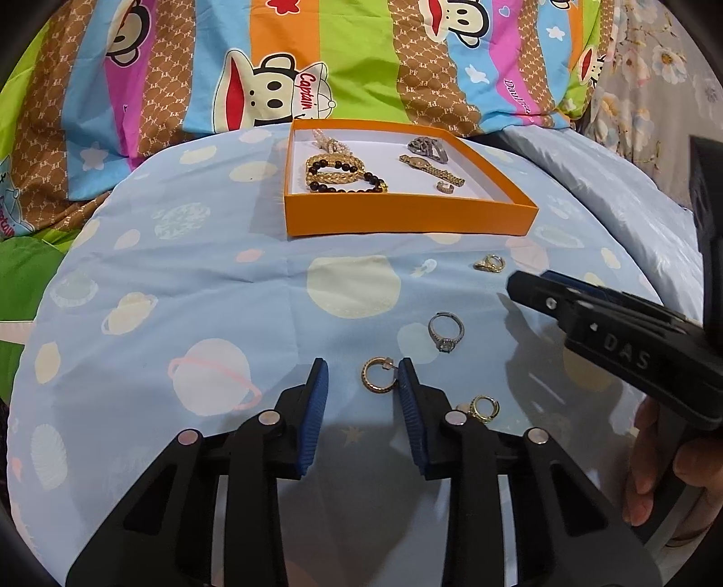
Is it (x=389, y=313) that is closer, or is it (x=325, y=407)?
(x=325, y=407)

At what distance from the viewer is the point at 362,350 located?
13.6cm

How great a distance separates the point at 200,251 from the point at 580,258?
13.21 inches

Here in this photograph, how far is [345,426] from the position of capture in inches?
4.35

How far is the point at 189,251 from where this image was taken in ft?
0.55

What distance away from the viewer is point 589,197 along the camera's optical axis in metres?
0.30

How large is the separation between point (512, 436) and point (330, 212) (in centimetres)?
15.7

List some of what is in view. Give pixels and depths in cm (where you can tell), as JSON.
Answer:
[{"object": "gold watch", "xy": [429, 168], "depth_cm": 28.0}, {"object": "small ring", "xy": [444, 187]}, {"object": "silver watch", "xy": [427, 146], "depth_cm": 30.7}, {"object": "beaded bracelet", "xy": [346, 178]}]

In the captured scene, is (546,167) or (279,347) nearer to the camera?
(279,347)

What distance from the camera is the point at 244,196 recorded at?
0.707 ft

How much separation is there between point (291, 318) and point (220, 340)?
40mm

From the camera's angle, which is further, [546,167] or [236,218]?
[546,167]

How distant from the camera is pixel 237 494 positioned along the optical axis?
0.152ft

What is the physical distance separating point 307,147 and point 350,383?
0.28 m

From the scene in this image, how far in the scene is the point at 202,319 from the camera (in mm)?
136

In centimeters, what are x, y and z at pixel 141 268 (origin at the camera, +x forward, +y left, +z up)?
(15.3, 15.7, 1.7)

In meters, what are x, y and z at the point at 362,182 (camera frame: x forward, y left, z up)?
(0.244, -0.001, 0.103)

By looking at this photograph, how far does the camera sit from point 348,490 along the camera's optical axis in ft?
0.30
